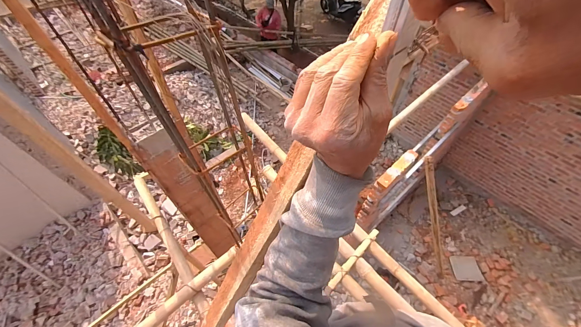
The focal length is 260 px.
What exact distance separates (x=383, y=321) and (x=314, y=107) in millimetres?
405

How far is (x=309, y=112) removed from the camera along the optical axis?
20.7 cm

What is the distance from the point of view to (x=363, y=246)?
56.90 inches

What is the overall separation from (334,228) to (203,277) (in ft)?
4.611

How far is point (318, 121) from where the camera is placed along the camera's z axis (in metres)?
0.200

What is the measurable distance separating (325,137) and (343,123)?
1.7 cm

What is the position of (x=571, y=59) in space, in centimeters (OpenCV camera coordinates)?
(10.1, -3.7, 9.2)

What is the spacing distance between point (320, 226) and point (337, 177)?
2.38 inches

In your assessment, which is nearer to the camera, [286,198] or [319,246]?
[319,246]

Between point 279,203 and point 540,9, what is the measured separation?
315 mm

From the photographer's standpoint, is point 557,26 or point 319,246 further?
point 319,246

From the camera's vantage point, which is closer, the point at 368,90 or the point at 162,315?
the point at 368,90

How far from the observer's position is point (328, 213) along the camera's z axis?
280 mm

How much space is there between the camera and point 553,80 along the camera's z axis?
0.332 feet

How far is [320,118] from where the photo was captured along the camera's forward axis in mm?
200

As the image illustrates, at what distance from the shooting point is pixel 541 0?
86mm

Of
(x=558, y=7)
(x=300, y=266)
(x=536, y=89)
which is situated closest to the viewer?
(x=558, y=7)

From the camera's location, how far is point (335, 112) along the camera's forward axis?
19.2 cm

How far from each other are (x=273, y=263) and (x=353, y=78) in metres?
0.246

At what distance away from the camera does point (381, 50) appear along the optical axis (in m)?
0.196

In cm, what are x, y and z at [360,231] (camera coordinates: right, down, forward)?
(41.0, 39.4, 150.4)

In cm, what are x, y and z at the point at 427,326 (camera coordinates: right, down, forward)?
(24.8, 29.4, 46.6)

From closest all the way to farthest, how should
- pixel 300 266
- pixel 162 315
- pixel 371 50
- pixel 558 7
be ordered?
1. pixel 558 7
2. pixel 371 50
3. pixel 300 266
4. pixel 162 315
